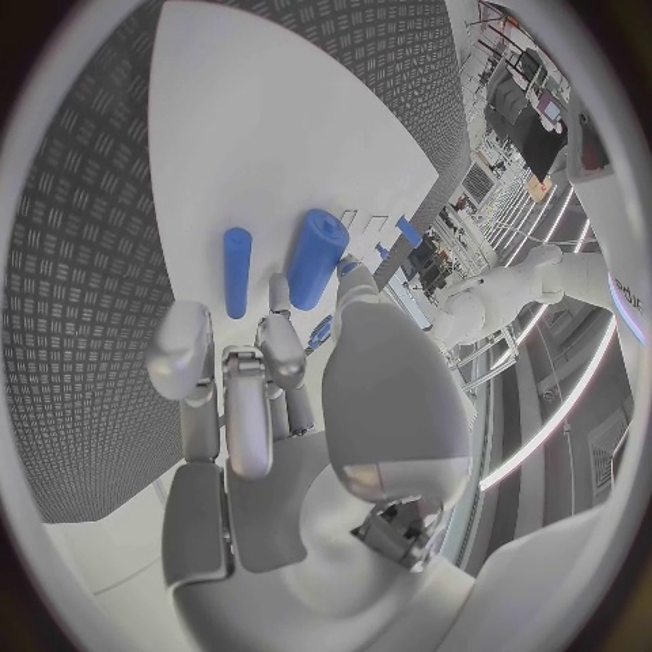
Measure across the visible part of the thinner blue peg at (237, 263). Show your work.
Actual size ~ 5.0 cm
Opposite edges: (237, 227), (237, 318)
Size in the image = 318 - 227 = 91 px
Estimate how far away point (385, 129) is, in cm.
9.9
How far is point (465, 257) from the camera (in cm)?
104.7
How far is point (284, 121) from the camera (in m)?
0.060
